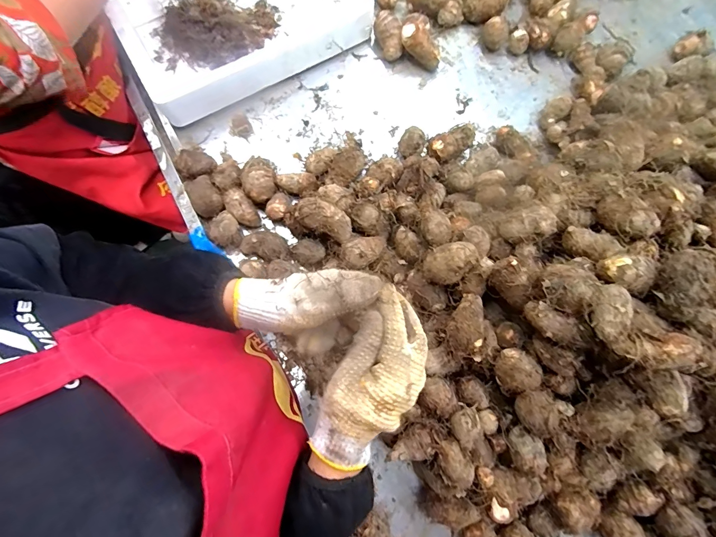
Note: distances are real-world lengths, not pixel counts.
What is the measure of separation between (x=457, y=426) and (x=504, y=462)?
86mm

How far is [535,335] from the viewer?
16.45 inches

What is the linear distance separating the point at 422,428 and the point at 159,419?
0.302 meters

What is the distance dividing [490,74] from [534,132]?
0.128m

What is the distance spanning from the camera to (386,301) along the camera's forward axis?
307 mm

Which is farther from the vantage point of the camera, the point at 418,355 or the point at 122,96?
the point at 122,96

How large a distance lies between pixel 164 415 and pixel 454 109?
0.594 meters

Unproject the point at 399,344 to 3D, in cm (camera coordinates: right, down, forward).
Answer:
(3.4, 6.3, 28.8)

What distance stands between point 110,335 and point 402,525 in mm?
441

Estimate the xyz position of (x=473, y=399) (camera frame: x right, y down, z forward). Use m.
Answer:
(0.143, 0.162, 0.431)

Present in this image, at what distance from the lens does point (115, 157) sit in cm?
58.6

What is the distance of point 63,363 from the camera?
0.204 metres

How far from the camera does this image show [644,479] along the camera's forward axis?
0.420m

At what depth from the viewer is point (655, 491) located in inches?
16.32

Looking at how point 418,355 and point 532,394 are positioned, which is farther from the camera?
point 532,394

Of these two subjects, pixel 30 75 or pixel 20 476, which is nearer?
pixel 20 476

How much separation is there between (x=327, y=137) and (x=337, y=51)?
15.2 centimetres

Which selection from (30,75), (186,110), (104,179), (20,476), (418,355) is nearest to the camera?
(20,476)

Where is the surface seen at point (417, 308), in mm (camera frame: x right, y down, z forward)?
(81, 56, 479)

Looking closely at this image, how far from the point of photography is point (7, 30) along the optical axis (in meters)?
0.363

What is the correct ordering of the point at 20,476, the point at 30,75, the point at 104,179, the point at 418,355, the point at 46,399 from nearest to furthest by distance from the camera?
the point at 20,476 < the point at 46,399 < the point at 418,355 < the point at 30,75 < the point at 104,179

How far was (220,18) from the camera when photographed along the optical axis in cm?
56.7

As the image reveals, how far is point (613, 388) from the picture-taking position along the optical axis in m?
0.380
